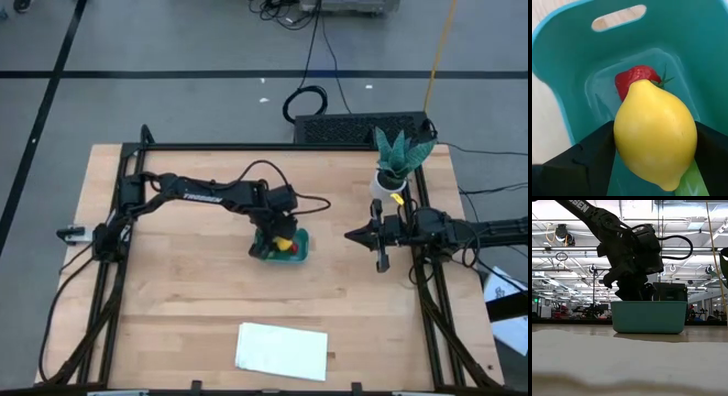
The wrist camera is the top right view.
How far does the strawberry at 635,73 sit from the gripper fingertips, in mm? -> roughly 42 mm
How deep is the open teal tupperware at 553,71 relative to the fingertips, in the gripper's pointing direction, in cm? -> roughly 0.6 cm
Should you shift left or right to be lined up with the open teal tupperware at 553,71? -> left
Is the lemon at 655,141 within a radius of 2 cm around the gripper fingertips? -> no
